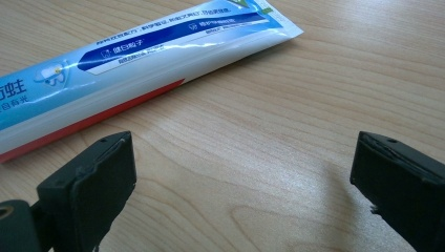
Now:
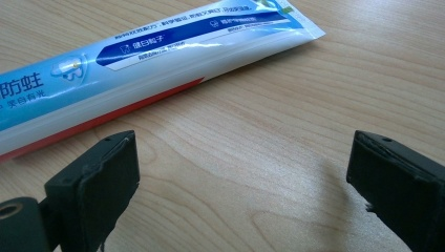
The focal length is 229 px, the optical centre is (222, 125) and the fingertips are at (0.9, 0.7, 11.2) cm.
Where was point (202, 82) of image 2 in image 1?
[183, 83]
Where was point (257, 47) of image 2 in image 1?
[236, 47]
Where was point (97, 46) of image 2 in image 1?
[79, 52]
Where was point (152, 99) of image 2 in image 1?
[135, 101]
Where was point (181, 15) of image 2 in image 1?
[161, 19]
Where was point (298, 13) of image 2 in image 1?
[277, 13]
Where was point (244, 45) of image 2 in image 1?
[222, 46]
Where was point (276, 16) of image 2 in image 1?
[255, 17]
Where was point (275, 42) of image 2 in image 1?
[253, 42]
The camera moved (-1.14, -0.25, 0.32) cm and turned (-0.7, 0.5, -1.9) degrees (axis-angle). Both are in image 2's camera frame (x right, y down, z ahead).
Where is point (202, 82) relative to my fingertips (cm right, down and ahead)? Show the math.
In image 1: (183, 83)
Lens distortion: small
Corrected for the turn = (183, 83) rotated by (0.7, -0.5, 1.9) degrees = (182, 79)
Parallax in x = 182 - 202 = -20 px
Pixels from centre = 182 - 222 = -40 px
Depth = (focal length * move right - pixels from centre * move ahead) / parallax = (229 * (-1.14) - (-40) * 0.32) / (-20) = (-261.06 - (-12.8)) / (-20) = -248.26 / (-20) = 12.4 cm
Right of the camera = (x - centre x) * depth / focal length = (202 - 222) * 12.4 / 229 = -1.1 cm
Down from the camera = (y - centre y) * depth / focal length = (82 - 125) * 12.4 / 229 = -2.3 cm
Offset = (right, down, depth) - fingertips = (-1.1, -2.3, 12.4) - (0.9, 0.7, 11.2) = (-2.0, -3.0, 1.2) cm
Would closing now pinch that exact spot? no
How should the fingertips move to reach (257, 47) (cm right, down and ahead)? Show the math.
In image 1: (236, 47)
Lens distortion: small
Corrected for the turn = (236, 47) rotated by (0.7, -0.5, 1.9) degrees = (237, 44)
Parallax in x = 237 - 257 = -20 px
Pixels from centre = 237 - 222 = 15 px
Depth = (focal length * move right - pixels from centre * move ahead) / parallax = (229 * (-1.14) - 15 * 0.32) / (-20) = (-261.06 - 4.8) / (-20) = -265.86 / (-20) = 13.3 cm
Right of the camera = (x - centre x) * depth / focal length = (257 - 222) * 13.3 / 229 = 2.0 cm
Down from the camera = (y - centre y) * depth / focal length = (47 - 125) * 13.3 / 229 = -4.5 cm
Offset = (right, down, depth) - fingertips = (2.0, -4.5, 13.3) - (0.9, 0.7, 11.2) = (1.1, -5.2, 2.1) cm
Would closing now pinch that exact spot? no
